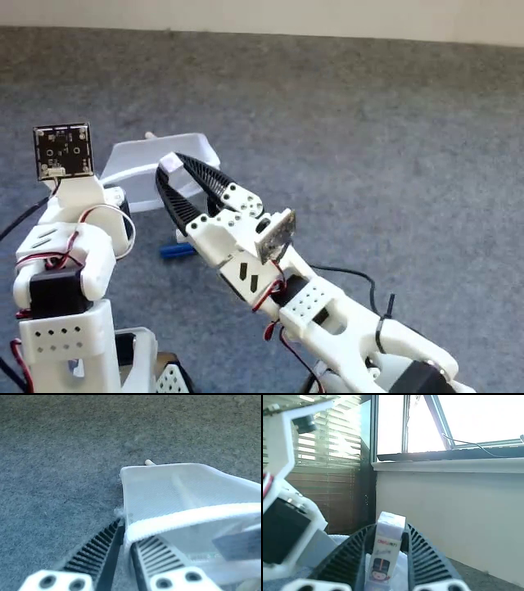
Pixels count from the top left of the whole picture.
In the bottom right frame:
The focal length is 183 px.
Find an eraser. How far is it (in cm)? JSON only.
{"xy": [385, 550], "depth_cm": 12.2}
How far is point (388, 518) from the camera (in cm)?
12.6
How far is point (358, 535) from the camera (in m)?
0.112
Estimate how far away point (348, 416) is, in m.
0.722
